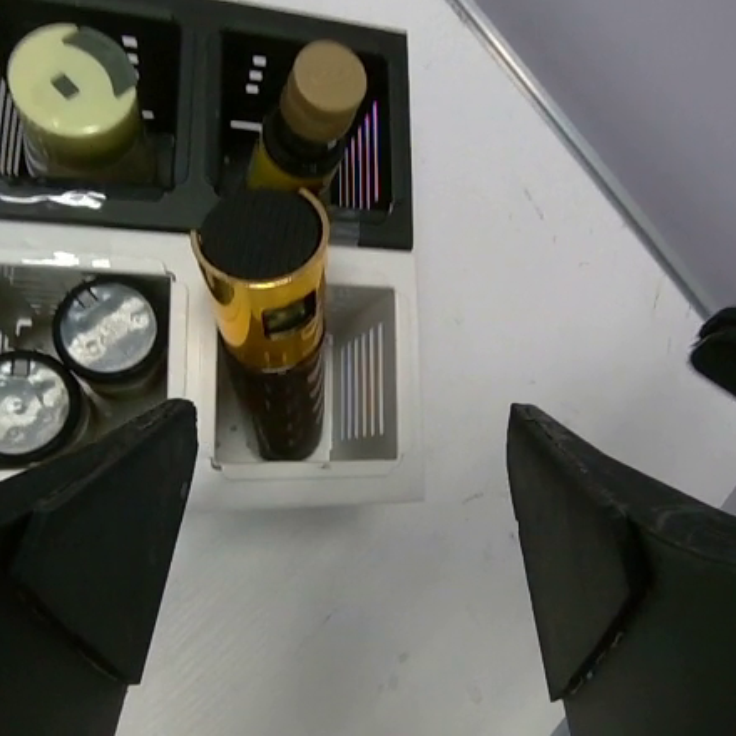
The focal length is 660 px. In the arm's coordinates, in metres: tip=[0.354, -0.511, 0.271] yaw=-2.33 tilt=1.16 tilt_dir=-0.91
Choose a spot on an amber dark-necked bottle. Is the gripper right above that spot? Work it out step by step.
Amber dark-necked bottle: pixel (310, 109)
Going straight down, the gripper lands at: (223, 468)
Gap right in the picture ≈ 0.003 m
Gap up in the picture ≈ 0.120 m
Picture right, in the arm's axes = (cos(yaw), sin(yaw)) = (cos(-2.33), sin(-2.33)) = (-0.688, -0.725)
Picture up, in the arm's axes = (-sin(yaw), cos(yaw)) = (0.725, -0.688)
Move = gap right × picture right + gap up × picture up = 0.003 × (-0.688, -0.725) + 0.120 × (0.725, -0.688) = (0.085, -0.085) m
Target = tip + move = (0.354, -0.511) + (0.085, -0.085) = (0.439, -0.596) m
Length of the move = √(0.085² + (-0.085)²) = 0.120 m
Lined up (within 0.02 m)? 0.120 ≥ 0.02, so no
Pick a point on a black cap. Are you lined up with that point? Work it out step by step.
Black cap: pixel (263, 327)
Going straight down, the gripper lands at: (223, 468)
Gap right in the picture ≈ -0.010 m, after correcting for the viewing angle (in raw pixels, the point is right of the landing spot)
Gap up in the picture ≈ 0.038 m
Picture right, in the arm's axes = (cos(yaw), sin(yaw)) = (cos(-2.33), sin(-2.33)) = (-0.688, -0.725)
Picture up, in the arm's axes = (-sin(yaw), cos(yaw)) = (0.725, -0.688)
Move = gap right × picture right + gap up × picture up = -0.010 × (-0.688, -0.725) + 0.038 × (0.725, -0.688) = (0.034, -0.019) m
Target = tip + move = (0.354, -0.511) + (0.034, -0.019) = (0.388, -0.530) m
Length of the move = √(0.034² + (-0.019)²) = 0.039 m
Lined up (within 0.02 m)? 0.039 ≥ 0.02, so no
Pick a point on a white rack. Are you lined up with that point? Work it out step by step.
White rack: pixel (402, 475)
Going straight down, the gripper lands at: (223, 468)
Gap right in the picture ≈ 0.057 m
Gap up in the picture ≈ -0.008 m
Picture right, in the arm's axes = (cos(yaw), sin(yaw)) = (cos(-2.33), sin(-2.33)) = (-0.688, -0.725)
Picture up, in the arm's axes = (-sin(yaw), cos(yaw)) = (0.725, -0.688)
Move = gap right × picture right + gap up × picture up = 0.057 × (-0.688, -0.725) + (-0.008) × (0.725, -0.688) = (-0.045, -0.036) m
Target = tip + move = (0.354, -0.511) + (-0.045, -0.036) = (0.309, -0.547) m
Length of the move = √((-0.045)² + (-0.036)²) = 0.058 m
Lined up (within 0.02 m)? 0.058 ≥ 0.02, so no
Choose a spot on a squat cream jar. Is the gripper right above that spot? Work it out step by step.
Squat cream jar: pixel (74, 74)
Going straight down, the gripper lands at: (223, 468)
Gap right in the picture ≈ -0.083 m
Gap up in the picture ≈ 0.142 m
Picture right, in the arm's axes = (cos(yaw), sin(yaw)) = (cos(-2.33), sin(-2.33)) = (-0.688, -0.725)
Picture up, in the arm's axes = (-sin(yaw), cos(yaw)) = (0.725, -0.688)
Move = gap right × picture right + gap up × picture up = -0.083 × (-0.688, -0.725) + 0.142 × (0.725, -0.688) = (0.160, -0.038) m
Target = tip + move = (0.354, -0.511) + (0.160, -0.038) = (0.514, -0.549) m
Length of the move = √(0.160² + (-0.038)²) = 0.164 m
Lined up (within 0.02 m)? 0.164 ≥ 0.02, so no
